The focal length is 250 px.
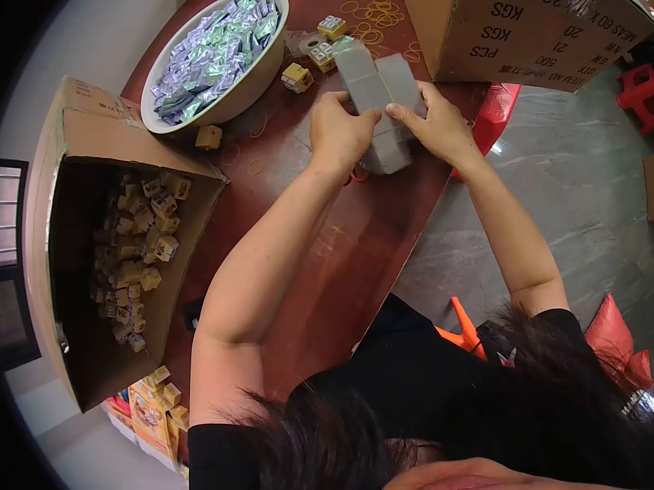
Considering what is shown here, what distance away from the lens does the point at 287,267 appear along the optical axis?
0.252 metres

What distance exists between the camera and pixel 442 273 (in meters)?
0.975

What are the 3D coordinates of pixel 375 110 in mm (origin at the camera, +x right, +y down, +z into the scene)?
(58, -178, 292)

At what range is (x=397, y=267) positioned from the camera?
391mm

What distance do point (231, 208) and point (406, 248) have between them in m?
0.331

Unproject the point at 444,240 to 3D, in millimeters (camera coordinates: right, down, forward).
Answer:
(482, -17, 959)

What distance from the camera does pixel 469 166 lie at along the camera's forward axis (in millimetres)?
254

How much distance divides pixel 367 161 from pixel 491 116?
448 millimetres

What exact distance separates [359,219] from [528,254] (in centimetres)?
26.2

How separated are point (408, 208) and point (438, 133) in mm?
142

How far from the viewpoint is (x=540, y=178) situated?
0.777 m

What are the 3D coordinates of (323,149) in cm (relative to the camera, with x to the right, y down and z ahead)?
(-0.6, -9.7, 24.5)

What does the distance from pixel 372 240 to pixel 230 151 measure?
338 mm

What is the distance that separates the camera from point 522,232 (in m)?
0.246

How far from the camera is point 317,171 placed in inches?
9.37

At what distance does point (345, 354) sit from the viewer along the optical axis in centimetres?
42.1

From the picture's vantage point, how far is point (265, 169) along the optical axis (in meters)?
0.442
